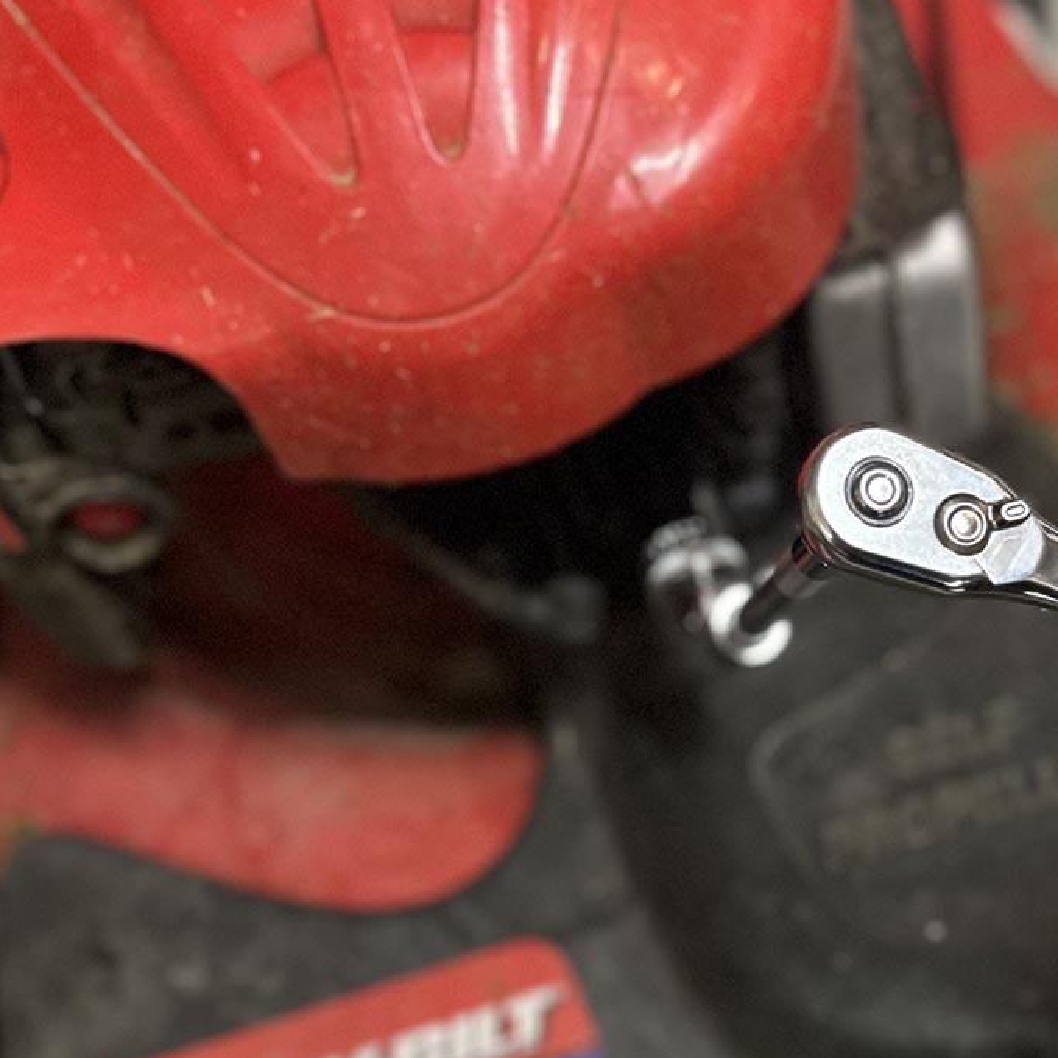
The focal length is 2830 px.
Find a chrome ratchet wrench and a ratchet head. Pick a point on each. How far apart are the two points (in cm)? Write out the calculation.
Chrome ratchet wrench: pixel (1026, 563), depth ≈ 58.7 cm
Ratchet head: pixel (915, 516), depth ≈ 58.5 cm
Gap in the image plane ≈ 2.5 cm
Depth gap = 58.7 − 58.5 = 0.2 cm
Distance = √(gap in the image plane² + depth gap²) = √(2.5² + 0.2²) = 2.5 cm
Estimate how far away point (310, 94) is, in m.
0.62
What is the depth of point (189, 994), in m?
0.81
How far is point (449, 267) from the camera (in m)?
0.62
